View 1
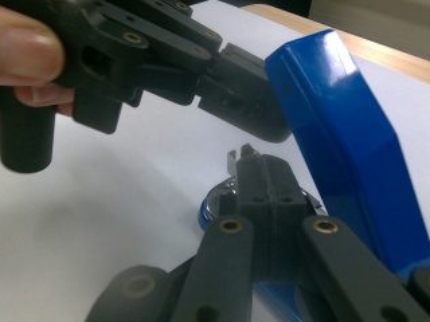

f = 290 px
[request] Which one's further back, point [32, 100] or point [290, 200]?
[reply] Point [32, 100].
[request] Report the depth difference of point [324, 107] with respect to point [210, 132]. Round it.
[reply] -0.14 m.
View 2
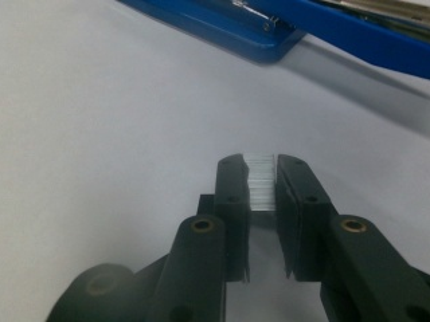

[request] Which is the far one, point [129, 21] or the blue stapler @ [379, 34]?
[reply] Point [129, 21].
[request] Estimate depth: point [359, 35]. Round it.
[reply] 0.12 m.
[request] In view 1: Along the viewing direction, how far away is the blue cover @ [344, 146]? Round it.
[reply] 0.09 m.
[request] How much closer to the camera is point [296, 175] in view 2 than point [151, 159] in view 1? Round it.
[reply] 0.13 m.
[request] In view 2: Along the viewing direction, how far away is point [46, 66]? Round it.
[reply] 0.16 m.
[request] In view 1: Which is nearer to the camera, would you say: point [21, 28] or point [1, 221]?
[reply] Point [21, 28].
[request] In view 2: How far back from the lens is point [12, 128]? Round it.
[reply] 0.14 m.
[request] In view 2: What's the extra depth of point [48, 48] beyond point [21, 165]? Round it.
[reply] 0.04 m.
